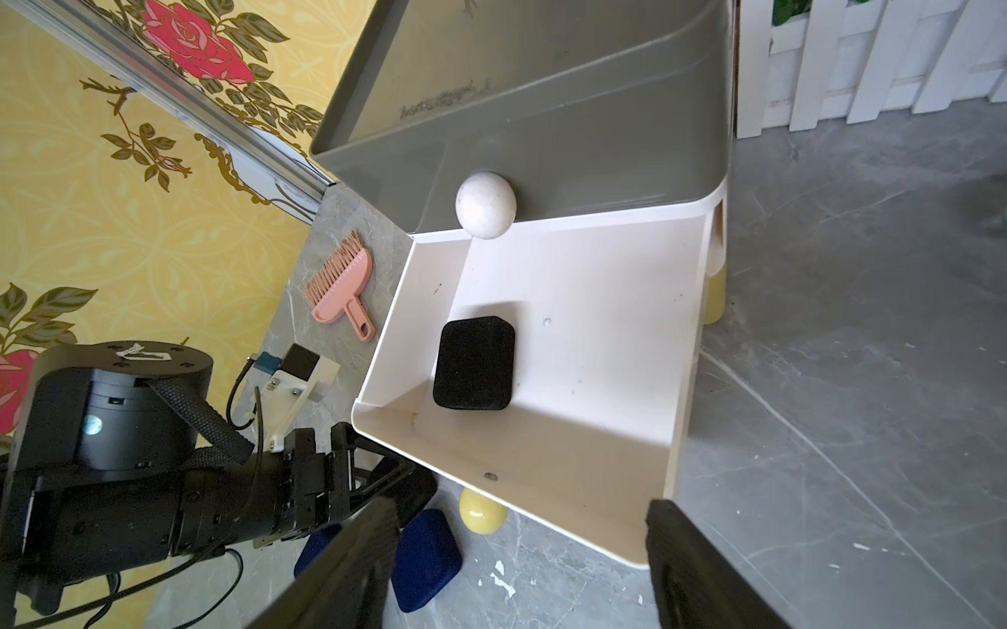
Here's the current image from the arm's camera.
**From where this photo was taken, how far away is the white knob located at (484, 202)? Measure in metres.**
0.158 metres

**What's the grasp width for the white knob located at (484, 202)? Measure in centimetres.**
2.8 centimetres

